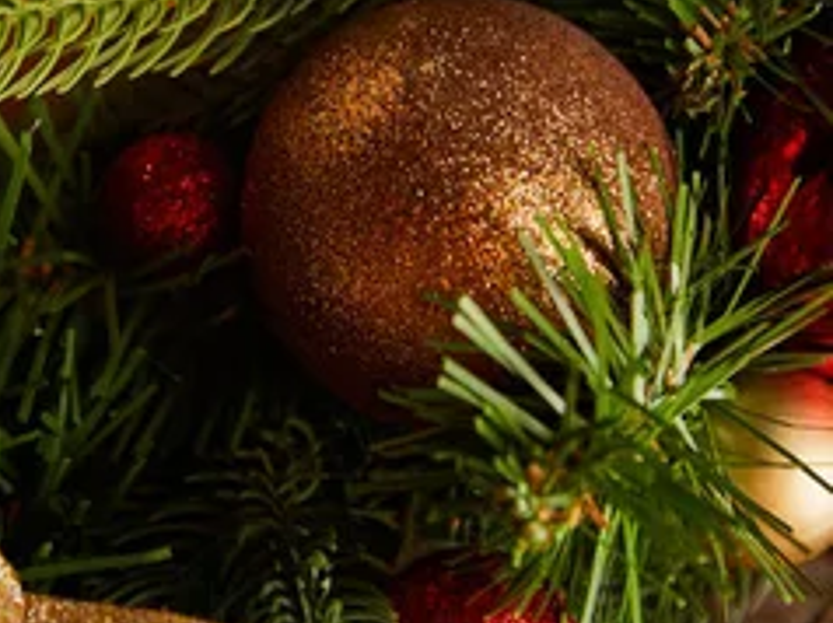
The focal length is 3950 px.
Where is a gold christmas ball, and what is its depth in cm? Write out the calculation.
Pixel: (435, 176)
Edge pixels: (264, 302), (603, 47)
Span in the image = √((603 - 264)² + (302 - 47)²) = 424 px
Real span ≈ 5.7 cm
Depth = focal length · real span / span in the image = 3950 · 5.7 / 424 = 53.1 cm
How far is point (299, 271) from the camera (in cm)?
52.8
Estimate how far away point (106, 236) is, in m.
0.565
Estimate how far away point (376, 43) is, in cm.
53.8
